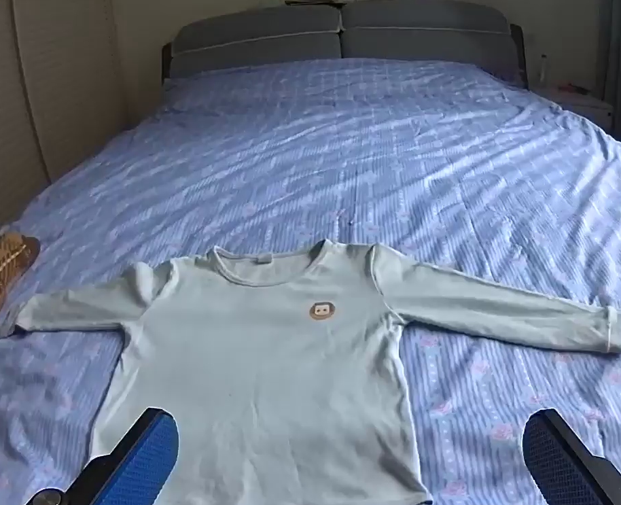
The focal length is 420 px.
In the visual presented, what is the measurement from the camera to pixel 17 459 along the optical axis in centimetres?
34.2

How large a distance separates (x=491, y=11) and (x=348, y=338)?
2.147 metres

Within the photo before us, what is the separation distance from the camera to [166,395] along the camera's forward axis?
41.5cm

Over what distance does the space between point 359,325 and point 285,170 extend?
46.2 centimetres

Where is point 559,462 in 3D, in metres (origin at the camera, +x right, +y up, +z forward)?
(0.059, -0.049, 0.077)

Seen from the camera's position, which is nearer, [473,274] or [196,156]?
[473,274]

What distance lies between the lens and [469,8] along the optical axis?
71.61 inches

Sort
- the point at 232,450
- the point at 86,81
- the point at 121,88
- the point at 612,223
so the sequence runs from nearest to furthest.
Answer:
the point at 232,450 < the point at 612,223 < the point at 86,81 < the point at 121,88

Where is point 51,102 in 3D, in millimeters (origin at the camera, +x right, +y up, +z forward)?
(-1292, 762, 1696)

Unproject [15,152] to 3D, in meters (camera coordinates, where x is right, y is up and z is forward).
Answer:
(-1.312, 0.466, 1.483)

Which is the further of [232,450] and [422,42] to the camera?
[422,42]

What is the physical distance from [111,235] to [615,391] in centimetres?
79.8

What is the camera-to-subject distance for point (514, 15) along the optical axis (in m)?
1.949

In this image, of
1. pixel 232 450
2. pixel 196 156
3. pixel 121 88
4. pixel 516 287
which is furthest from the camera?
pixel 121 88

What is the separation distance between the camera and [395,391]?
391 mm

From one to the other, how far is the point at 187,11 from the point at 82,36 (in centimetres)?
62.9

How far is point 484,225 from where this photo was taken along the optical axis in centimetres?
61.0

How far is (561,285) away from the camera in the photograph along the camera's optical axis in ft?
1.576

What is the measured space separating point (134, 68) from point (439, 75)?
184.9 cm

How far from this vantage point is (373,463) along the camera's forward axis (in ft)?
1.088

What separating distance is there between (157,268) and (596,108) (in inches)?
94.24

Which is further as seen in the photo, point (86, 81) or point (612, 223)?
point (86, 81)

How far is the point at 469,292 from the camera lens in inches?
19.10
